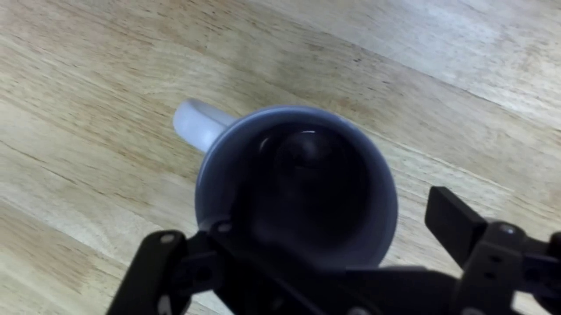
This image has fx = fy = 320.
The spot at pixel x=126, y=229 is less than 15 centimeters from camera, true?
No.
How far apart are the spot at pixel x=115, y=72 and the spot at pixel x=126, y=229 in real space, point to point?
14 centimeters.
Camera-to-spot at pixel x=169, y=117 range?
27 centimeters.
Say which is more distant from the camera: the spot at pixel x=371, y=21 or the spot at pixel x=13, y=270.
The spot at pixel x=13, y=270.
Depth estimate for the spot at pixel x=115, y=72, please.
27 centimeters.
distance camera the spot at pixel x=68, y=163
29 centimeters.
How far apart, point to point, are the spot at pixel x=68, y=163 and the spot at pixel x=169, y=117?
11 centimeters.
